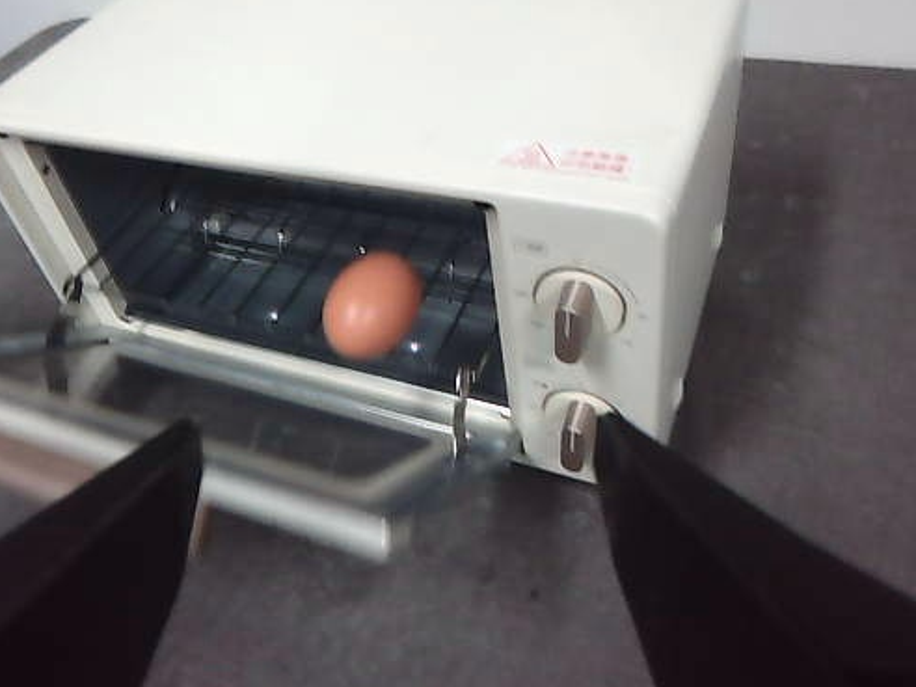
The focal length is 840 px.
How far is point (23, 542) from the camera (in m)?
0.085
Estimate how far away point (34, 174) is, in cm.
44.2
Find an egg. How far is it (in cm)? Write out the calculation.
Pixel: (371, 304)
Edges: (331, 346), (410, 267)
Apparent size = √((410 − 331)² + (346 − 267)²) = 112 px
Real size ≈ 5.7 cm
Distance = focal length × real size / apparent size = 840 × 5.7 / 112 = 42.8 cm
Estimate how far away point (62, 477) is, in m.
0.393
